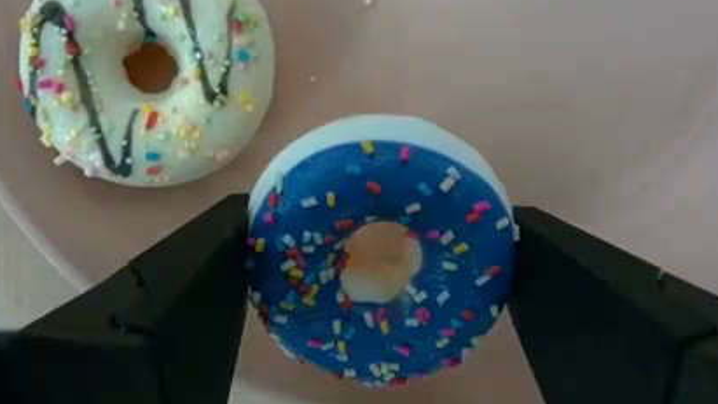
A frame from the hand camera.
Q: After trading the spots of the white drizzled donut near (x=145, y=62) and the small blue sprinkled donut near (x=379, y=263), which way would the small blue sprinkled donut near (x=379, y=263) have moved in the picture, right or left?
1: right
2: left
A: 2
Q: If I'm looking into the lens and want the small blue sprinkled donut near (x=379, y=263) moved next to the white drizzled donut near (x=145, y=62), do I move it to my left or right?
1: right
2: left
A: 1
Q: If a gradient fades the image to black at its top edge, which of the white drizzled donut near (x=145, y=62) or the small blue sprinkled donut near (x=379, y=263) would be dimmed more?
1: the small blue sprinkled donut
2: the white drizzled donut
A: 2
